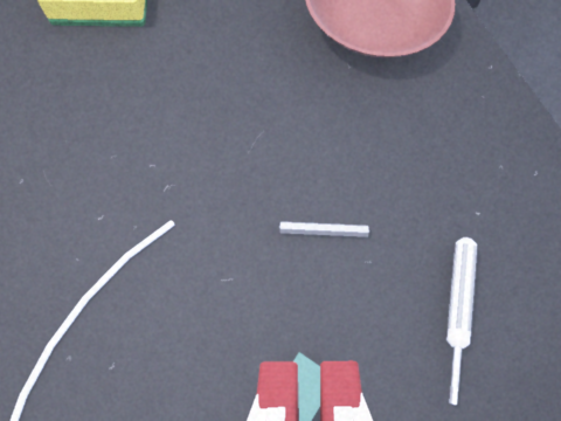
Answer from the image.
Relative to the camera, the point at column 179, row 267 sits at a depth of 33 cm.
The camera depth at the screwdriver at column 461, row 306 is 31 cm.
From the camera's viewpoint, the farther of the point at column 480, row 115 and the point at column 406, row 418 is the point at column 480, row 115.
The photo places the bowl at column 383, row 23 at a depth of 40 cm.
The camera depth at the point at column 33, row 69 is 38 cm.
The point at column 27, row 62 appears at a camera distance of 38 cm.
